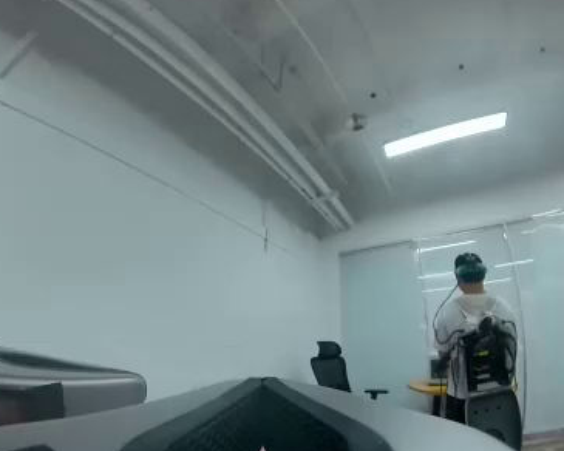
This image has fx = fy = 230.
* **nearer to lens (the spot at pixel column 312, row 125 / the spot at pixel column 226, row 101):** The spot at pixel column 226, row 101
* **the spot at pixel column 424, row 331 vs the spot at pixel column 317, row 329 farther:** The spot at pixel column 317, row 329
* **the spot at pixel column 379, row 99 depth:** 2.33 metres
